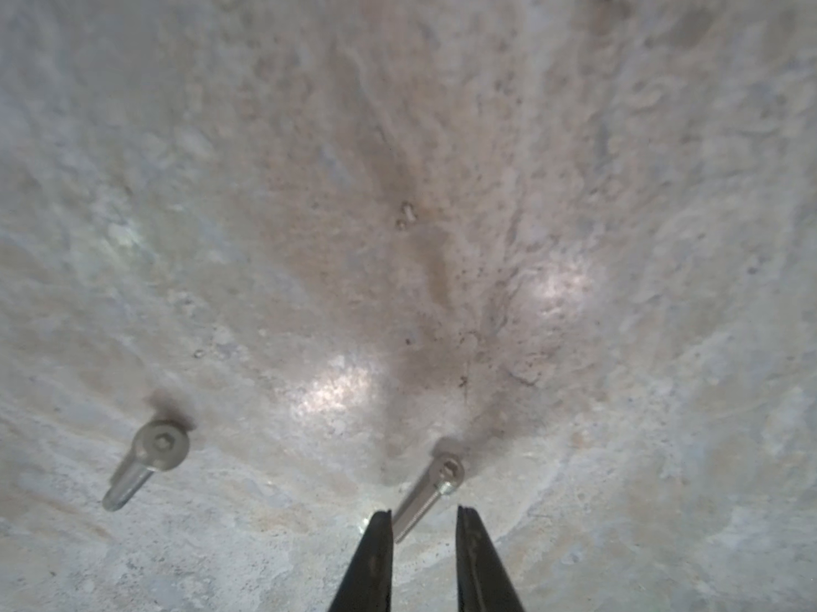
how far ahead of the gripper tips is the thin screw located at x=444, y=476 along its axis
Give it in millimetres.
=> 8 mm
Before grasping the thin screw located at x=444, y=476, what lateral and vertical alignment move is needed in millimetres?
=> 6 mm to the right, then 9 mm up
